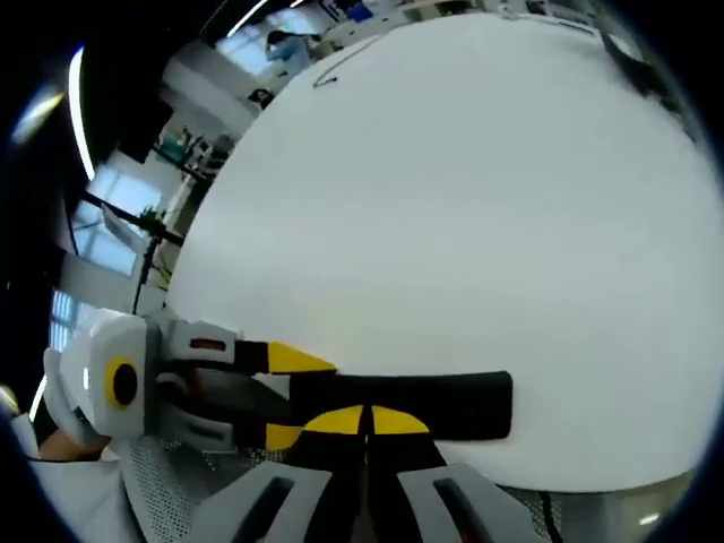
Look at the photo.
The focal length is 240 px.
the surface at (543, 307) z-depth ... 4.4 inches
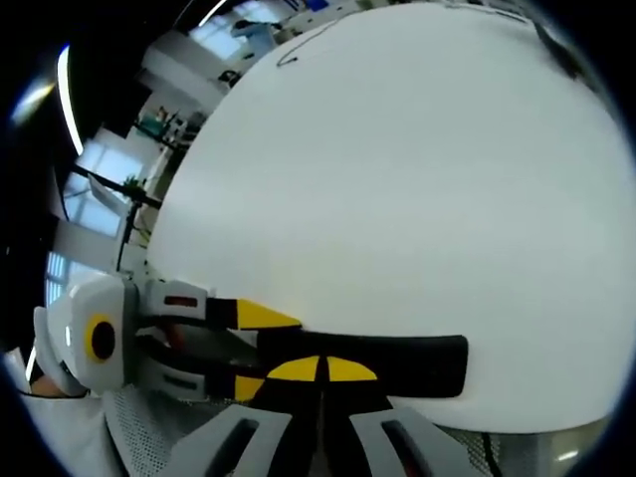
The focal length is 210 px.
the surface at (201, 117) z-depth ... 112.3 inches
